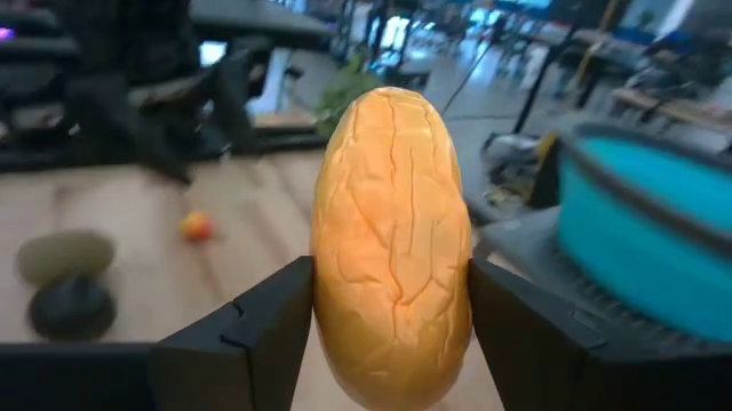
Current distance from fingertips to the small orange-red toy fruit near 197,230? Round it. 37 cm.
How far away from the viewer does the elongated yellow-orange fruit near 390,241 sit? Round it. 10 cm.
